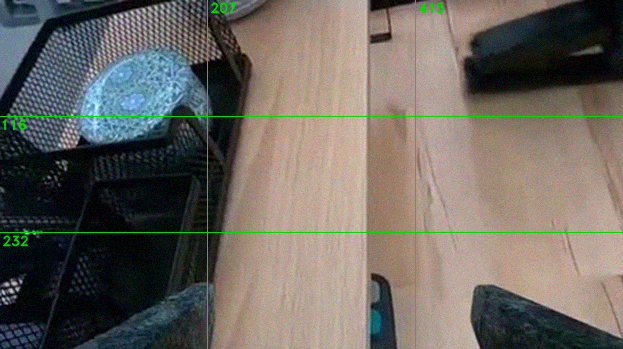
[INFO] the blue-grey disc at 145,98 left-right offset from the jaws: 8.6 cm left
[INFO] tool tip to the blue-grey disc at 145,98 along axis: 12.0 cm
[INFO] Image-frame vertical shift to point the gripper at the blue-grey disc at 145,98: Up
